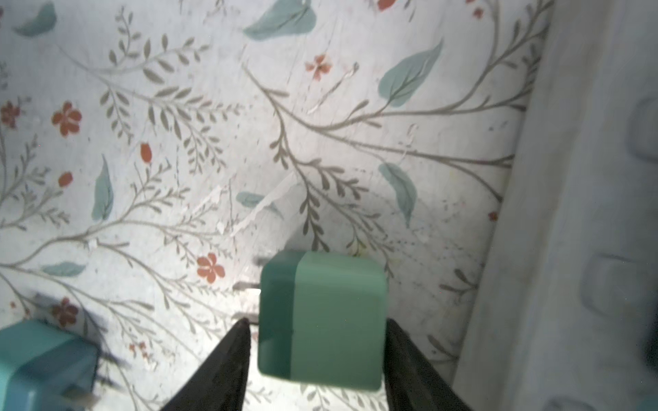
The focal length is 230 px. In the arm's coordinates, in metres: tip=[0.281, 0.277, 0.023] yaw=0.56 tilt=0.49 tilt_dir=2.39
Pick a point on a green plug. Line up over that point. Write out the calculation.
Green plug: at (338, 313)
Going straight down, the gripper lands at: (314, 331)
Offset right in the image ≈ 0.010 m
Offset up in the image ≈ 0.015 m
Image right, in the arm's axes = (cos(yaw), sin(yaw)) = (cos(0.56), sin(0.56)) = (0.847, 0.531)
Image up, in the arm's axes = (-sin(yaw), cos(yaw)) = (-0.531, 0.847)
Move = offset right · image right + offset up · image up = 0.010 · (0.847, 0.531) + 0.015 · (-0.531, 0.847) = (0.001, 0.018) m
New position = tip + move = (0.281, 0.277) + (0.001, 0.018) = (0.282, 0.295) m
Length of the move = √(0.001² + 0.018²) = 0.018 m
Lined up to begin with (within 0.02 m)? 0.018 < 0.02, so yes
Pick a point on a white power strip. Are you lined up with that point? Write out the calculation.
White power strip: at (587, 213)
Going straight down, the gripper lands at: (314, 331)
Offset right in the image ≈ 0.081 m
Offset up in the image ≈ 0.047 m
Image right, in the arm's axes = (cos(yaw), sin(yaw)) = (cos(0.56), sin(0.56)) = (0.847, 0.531)
Image up, in the arm's axes = (-sin(yaw), cos(yaw)) = (-0.531, 0.847)
Move = offset right · image right + offset up · image up = 0.081 · (0.847, 0.531) + 0.047 · (-0.531, 0.847) = (0.044, 0.083) m
New position = tip + move = (0.281, 0.277) + (0.044, 0.083) = (0.325, 0.360) m
Length of the move = √(0.044² + 0.083²) = 0.094 m
Lined up (within 0.02 m)? 0.094 ≥ 0.02, so no
